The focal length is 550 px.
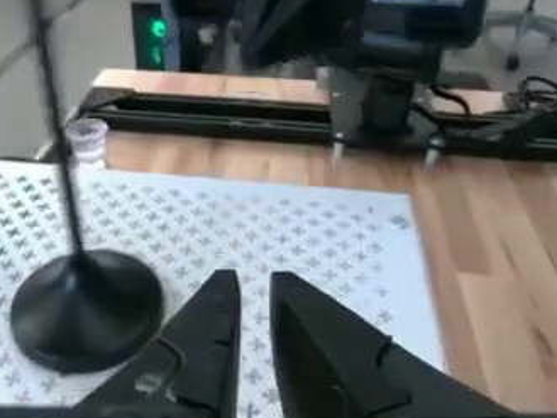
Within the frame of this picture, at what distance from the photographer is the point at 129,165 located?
604mm

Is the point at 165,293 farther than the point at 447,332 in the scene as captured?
No

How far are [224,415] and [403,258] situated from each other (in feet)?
0.741

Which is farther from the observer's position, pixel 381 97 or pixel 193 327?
pixel 381 97

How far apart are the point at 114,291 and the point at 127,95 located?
51.9 centimetres

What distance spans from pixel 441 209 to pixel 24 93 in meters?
2.422

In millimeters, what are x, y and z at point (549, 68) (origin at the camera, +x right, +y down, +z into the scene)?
(1338, -702, 2930)

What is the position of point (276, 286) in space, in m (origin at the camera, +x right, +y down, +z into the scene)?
(-0.001, 0.014, 0.097)

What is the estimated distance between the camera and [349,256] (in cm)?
28.0

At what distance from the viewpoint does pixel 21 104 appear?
2.401 meters

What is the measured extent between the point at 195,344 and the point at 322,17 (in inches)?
9.91

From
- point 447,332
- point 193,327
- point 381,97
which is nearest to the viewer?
point 193,327

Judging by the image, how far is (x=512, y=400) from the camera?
404 mm

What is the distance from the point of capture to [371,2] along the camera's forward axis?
30.5cm

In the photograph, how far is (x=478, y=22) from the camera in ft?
0.955

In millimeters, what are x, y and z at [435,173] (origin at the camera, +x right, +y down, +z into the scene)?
(171, -39, 633)

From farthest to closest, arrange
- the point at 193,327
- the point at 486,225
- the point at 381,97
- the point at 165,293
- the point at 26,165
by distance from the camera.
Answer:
1. the point at 381,97
2. the point at 486,225
3. the point at 26,165
4. the point at 165,293
5. the point at 193,327

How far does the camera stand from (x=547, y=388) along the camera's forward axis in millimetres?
415

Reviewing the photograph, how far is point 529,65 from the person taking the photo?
9.774 feet

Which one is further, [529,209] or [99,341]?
[529,209]

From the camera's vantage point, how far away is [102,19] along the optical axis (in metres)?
3.240

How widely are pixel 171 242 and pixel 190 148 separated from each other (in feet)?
1.245

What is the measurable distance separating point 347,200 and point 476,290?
8.97 inches
